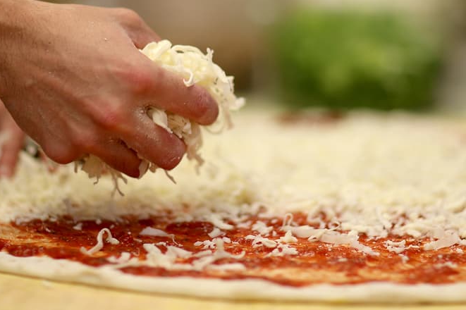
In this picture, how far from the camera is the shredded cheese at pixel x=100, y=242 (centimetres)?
about 69.3 cm

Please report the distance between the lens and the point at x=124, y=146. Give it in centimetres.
about 69.0 cm

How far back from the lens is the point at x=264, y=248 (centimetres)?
about 70.3 cm

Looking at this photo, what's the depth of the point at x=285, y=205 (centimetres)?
about 78.9 cm

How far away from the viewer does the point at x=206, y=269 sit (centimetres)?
about 66.3 cm

